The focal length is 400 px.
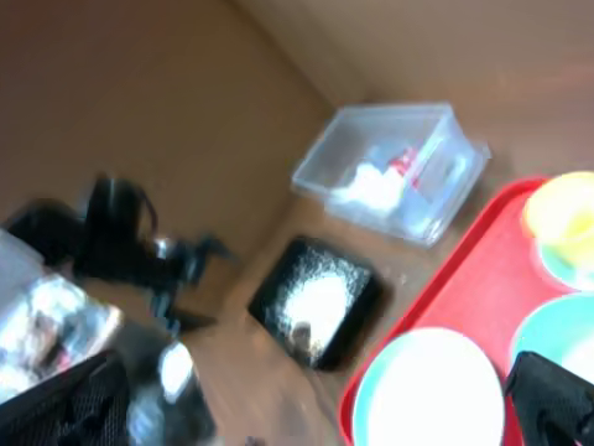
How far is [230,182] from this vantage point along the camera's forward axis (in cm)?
93.3

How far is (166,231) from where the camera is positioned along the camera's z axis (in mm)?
894

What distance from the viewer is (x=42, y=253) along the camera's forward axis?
0.42m

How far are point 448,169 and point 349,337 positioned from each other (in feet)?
0.94

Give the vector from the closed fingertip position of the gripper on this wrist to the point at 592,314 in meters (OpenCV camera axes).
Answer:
(0.267, 0.050, 0.257)

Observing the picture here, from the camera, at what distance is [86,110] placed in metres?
0.80

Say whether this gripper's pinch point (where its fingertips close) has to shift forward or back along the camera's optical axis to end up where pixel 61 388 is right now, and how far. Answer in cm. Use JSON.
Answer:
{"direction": "back", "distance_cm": 2.0}

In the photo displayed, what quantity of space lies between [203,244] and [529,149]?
464mm

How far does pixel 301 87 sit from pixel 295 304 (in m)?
0.55

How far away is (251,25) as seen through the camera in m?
0.90

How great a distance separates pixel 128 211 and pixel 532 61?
2.069 ft

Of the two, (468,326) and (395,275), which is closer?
(468,326)

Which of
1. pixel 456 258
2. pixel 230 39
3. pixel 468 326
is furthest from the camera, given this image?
pixel 230 39

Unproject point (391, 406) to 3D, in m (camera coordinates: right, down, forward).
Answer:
(0.115, 0.222, 0.477)

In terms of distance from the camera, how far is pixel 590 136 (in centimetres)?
48.0

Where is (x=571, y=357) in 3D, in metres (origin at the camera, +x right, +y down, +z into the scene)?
(0.261, 0.128, 0.364)

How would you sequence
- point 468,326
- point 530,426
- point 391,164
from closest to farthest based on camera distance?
point 530,426, point 468,326, point 391,164

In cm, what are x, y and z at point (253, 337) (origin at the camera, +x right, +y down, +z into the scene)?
(-8.4, 22.2, 78.4)

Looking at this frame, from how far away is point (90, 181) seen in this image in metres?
0.82

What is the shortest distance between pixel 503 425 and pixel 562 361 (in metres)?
0.08

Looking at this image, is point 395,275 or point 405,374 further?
point 395,275

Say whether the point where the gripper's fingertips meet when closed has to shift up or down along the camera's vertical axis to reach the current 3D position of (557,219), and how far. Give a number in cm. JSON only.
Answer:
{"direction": "up", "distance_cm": 3.7}

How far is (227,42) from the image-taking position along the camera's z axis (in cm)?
88.4

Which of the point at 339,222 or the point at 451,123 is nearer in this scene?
the point at 451,123

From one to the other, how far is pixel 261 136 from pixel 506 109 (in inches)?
20.96

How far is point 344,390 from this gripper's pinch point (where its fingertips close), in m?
0.50

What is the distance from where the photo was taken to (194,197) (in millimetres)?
905
